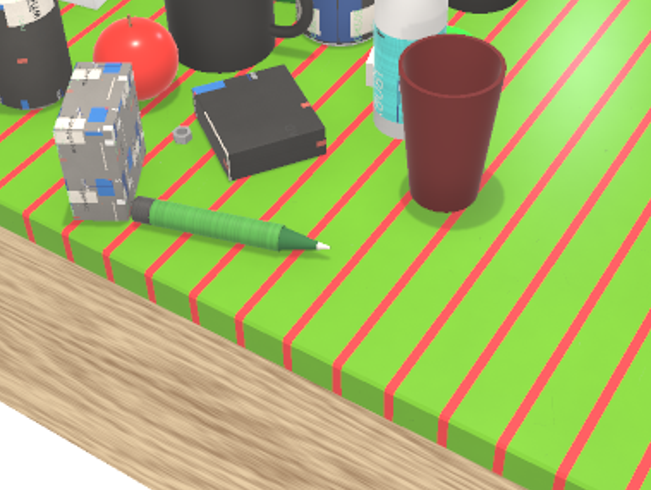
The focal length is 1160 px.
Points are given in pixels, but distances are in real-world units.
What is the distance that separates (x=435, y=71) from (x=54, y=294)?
3.473 ft

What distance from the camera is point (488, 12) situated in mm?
963

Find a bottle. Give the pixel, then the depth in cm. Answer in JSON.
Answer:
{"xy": [404, 19], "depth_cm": 77.7}

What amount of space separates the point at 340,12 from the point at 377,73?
0.104 meters

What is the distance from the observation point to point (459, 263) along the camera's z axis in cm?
76.1

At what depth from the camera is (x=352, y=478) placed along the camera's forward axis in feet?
4.820

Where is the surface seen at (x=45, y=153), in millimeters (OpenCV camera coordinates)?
(-207, -67, 849)

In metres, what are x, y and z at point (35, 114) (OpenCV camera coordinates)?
(-0.223, -0.100, 0.882)

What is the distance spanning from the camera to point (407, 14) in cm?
77.5

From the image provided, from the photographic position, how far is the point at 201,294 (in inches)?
29.41

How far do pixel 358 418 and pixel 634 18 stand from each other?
2.444ft

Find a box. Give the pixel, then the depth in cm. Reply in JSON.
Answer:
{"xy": [258, 122], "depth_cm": 82.7}

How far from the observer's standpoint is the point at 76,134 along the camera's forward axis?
742 mm

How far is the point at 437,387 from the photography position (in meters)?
0.691

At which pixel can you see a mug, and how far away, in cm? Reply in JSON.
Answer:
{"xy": [225, 9], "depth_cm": 87.2}

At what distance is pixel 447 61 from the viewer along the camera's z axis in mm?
770
